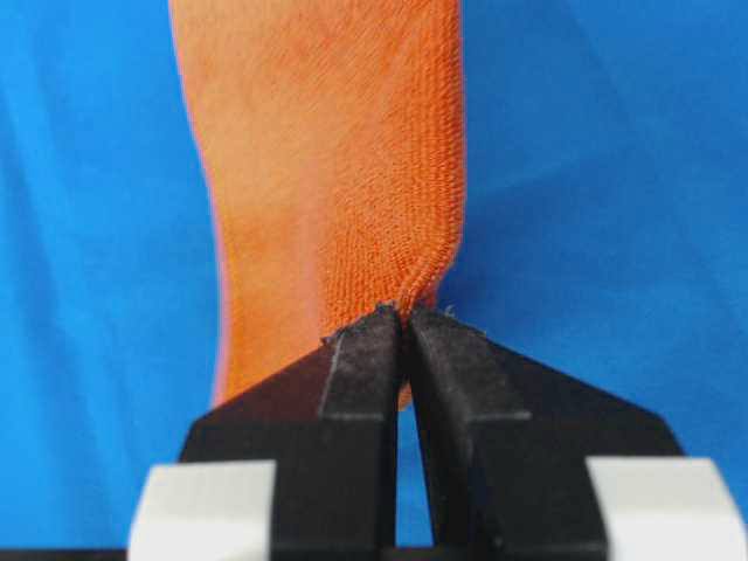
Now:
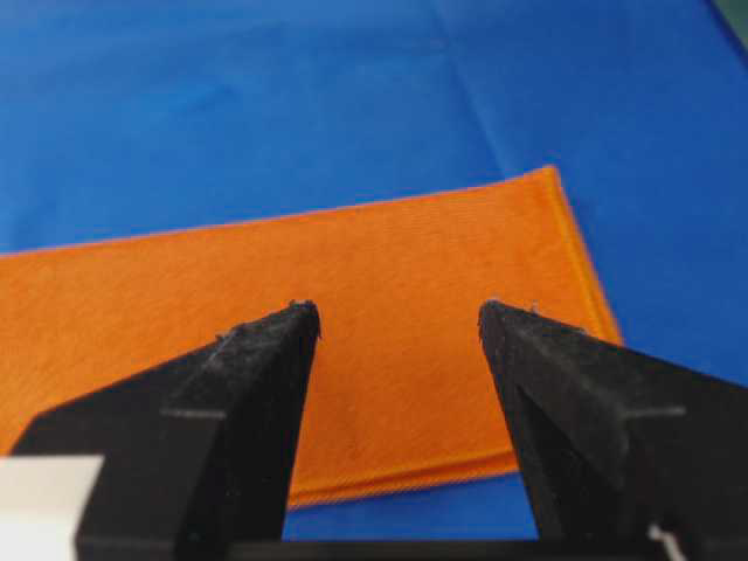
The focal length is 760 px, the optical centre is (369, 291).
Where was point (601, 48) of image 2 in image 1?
out of view
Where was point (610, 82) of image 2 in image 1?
out of view
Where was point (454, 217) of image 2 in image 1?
out of view
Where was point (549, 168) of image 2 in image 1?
out of view
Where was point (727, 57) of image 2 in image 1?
out of view
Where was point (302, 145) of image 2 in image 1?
out of view
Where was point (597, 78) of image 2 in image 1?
out of view
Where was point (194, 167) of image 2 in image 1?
out of view
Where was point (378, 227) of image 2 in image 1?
out of view
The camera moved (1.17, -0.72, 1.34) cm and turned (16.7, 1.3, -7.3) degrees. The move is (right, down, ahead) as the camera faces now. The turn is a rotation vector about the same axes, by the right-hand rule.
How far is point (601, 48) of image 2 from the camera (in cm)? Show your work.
In image 1: out of view, so can't triangulate
Estimated depth ≈ 47.2 cm
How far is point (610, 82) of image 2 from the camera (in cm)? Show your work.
In image 1: out of view, so can't triangulate
Estimated depth ≈ 45.4 cm
